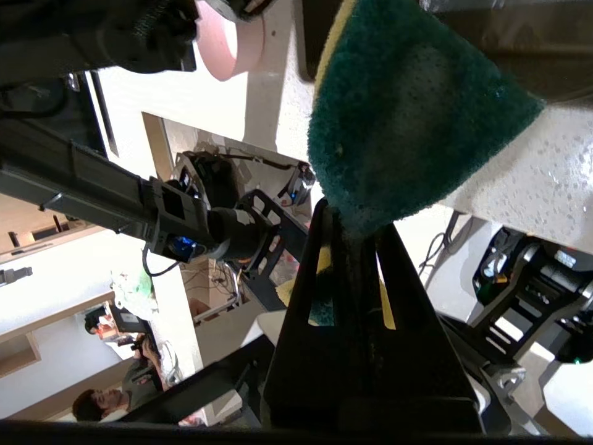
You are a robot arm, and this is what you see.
What's the 3D distance the spot at pixel (469, 270) to the spot at pixel (551, 348)?
Options: 28.3 centimeters | 20.1 centimeters
Answer: 28.3 centimeters
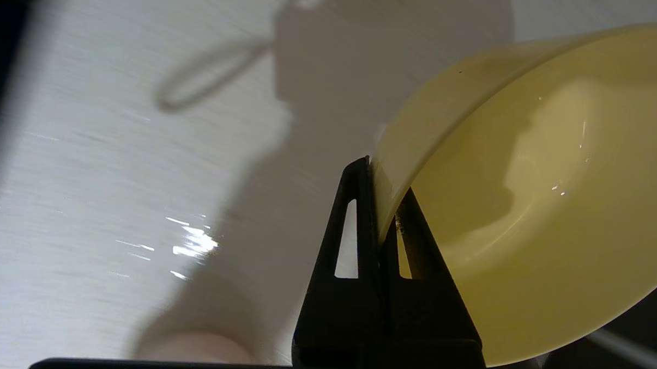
What's the 3D distance the spot at pixel (104, 165) to the spot at pixel (621, 16)?
Options: 44.1 centimeters | 93.2 centimeters
Answer: 44.1 centimeters
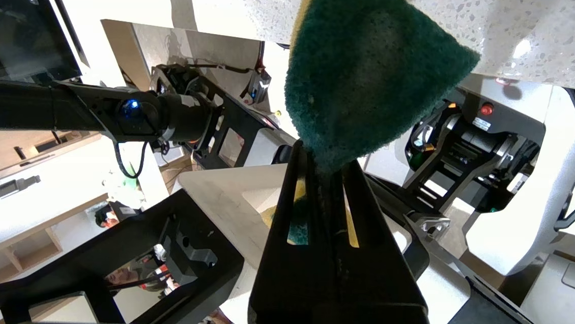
What's the 3D distance the spot at pixel (519, 162) to the spot at pixel (217, 64)?
Options: 566.0 centimeters | 316.1 centimeters | 176.5 centimeters
Answer: 176.5 centimeters
